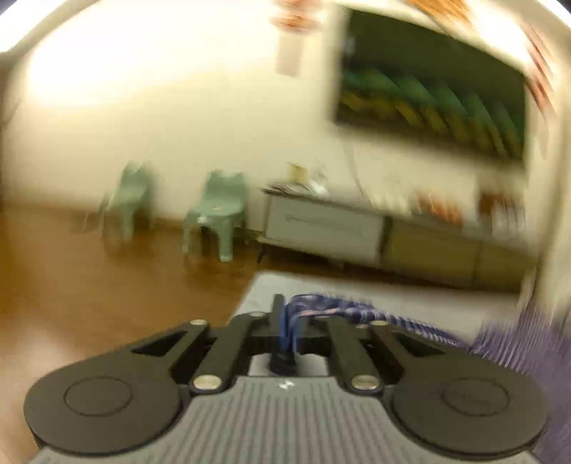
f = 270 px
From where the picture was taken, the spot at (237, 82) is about 1.42 meters away.
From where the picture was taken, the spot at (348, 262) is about 1.47 meters away.
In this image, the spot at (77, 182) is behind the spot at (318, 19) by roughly 0.72 meters.
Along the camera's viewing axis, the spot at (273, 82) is 1.39 meters out.
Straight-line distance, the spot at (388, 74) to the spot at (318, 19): 0.55 meters.
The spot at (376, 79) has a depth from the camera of 1.24 meters.
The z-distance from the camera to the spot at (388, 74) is 1.21 meters.
